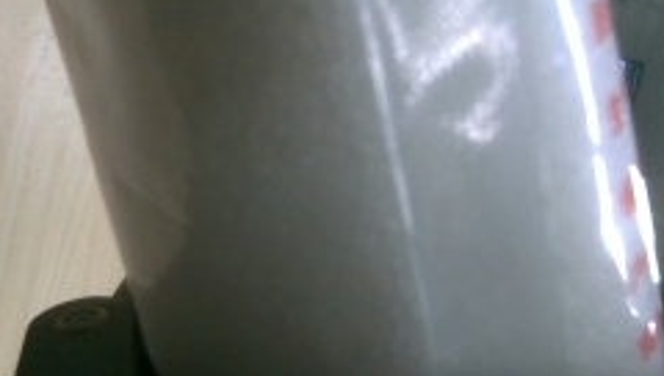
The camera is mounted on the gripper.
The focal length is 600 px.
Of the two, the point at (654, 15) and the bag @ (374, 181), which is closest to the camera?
Of the two, the point at (654, 15) and the bag @ (374, 181), the one nearest the camera is the bag @ (374, 181).
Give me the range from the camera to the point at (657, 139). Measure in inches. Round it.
The point at (657, 139) lies at roughly 132 inches from the camera.
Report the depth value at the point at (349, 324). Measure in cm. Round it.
Measured from the camera, the point at (349, 324) is 6 centimetres away.
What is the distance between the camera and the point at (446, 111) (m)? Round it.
The distance between the lens and the point at (446, 111) is 0.06 metres.
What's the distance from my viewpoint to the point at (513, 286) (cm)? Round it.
The distance between the lens and the point at (513, 286) is 6 centimetres.
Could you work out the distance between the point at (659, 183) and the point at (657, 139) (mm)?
A string stretched from the point at (659, 183) to the point at (657, 139) would measure 258 millimetres.
